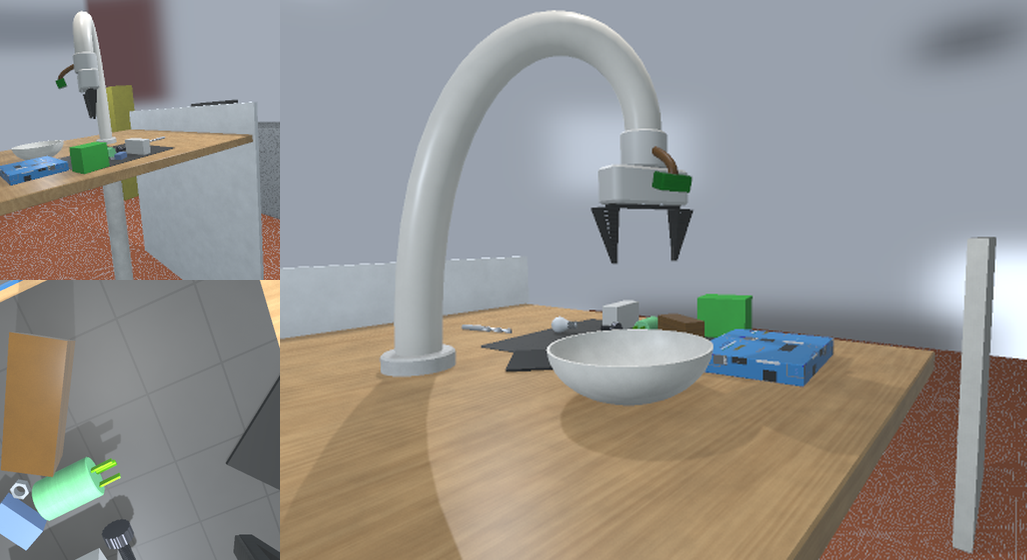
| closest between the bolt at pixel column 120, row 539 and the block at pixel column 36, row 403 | the block |
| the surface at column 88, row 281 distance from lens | 8.3 inches |
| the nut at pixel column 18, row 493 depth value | 9.5 inches |
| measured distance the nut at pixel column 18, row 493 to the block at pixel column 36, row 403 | 3.6 inches |
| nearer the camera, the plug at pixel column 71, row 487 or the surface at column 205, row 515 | the plug at pixel column 71, row 487 |
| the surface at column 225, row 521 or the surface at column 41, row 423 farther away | the surface at column 225, row 521 |
